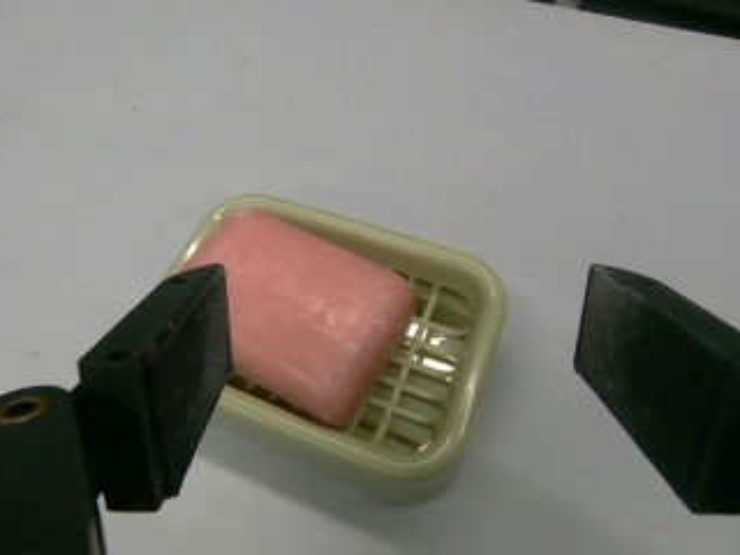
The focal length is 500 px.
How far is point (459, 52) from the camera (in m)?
0.299
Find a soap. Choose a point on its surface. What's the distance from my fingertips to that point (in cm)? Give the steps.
Where the fingertips would meet: at (402, 306), depth ~ 11.2 cm
Soap: at (320, 306), depth ~ 16.3 cm
Ahead = object depth - fingertip depth = 16.3 - 11.2 = 5.1 cm
Right of the fingertips ~ -2.2 cm
Down from the fingertips ~ 0.3 cm
Straight-line distance = sqrt(ahead**2 + right**2 + down**2) = sqrt(5.1**2 + (-2.2)**2 + 0.3**2) = 5.6 cm
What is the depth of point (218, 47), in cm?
31.7
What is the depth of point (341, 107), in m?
0.280
